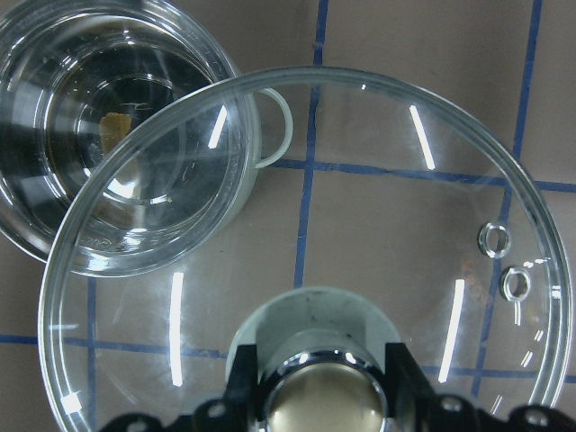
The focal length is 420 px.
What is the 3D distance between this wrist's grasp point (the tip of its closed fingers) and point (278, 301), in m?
0.031

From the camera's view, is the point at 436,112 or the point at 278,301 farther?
the point at 436,112

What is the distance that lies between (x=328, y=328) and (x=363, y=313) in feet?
0.053

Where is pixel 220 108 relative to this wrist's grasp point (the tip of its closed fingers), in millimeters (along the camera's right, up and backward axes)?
(-43, 107, -27)

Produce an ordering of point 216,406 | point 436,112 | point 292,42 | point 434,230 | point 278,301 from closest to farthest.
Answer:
point 216,406 < point 278,301 < point 436,112 < point 292,42 < point 434,230

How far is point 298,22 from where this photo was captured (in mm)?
454

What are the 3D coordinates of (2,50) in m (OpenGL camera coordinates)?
(-0.236, 0.132, -0.334)

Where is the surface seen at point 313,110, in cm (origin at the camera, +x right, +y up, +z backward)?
(2.3, 11.6, -46.7)

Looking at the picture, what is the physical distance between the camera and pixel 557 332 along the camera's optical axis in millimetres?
196

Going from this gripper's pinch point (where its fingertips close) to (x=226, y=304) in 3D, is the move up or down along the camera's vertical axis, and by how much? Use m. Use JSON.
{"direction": "down", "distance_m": 0.049}

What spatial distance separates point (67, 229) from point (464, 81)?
0.434 meters

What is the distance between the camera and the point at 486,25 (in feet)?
1.500

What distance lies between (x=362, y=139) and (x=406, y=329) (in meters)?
0.236

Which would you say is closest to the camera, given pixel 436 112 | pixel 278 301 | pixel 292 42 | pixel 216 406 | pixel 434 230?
pixel 216 406

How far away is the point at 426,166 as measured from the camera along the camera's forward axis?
478 mm

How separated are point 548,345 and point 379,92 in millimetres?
145

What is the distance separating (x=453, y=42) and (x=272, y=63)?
201 millimetres

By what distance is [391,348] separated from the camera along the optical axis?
0.491 ft

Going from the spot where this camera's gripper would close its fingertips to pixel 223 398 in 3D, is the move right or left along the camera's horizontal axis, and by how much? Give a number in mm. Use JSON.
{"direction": "left", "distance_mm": 31}

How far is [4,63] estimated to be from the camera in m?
0.339

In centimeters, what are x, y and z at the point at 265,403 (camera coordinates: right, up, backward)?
(-0.9, -6.2, -13.5)

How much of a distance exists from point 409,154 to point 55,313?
1.288 ft

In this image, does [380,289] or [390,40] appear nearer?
[390,40]

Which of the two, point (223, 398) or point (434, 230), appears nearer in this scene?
point (223, 398)

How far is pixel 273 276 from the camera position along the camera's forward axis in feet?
1.619

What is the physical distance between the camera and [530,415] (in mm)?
103

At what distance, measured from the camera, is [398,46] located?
0.459 meters
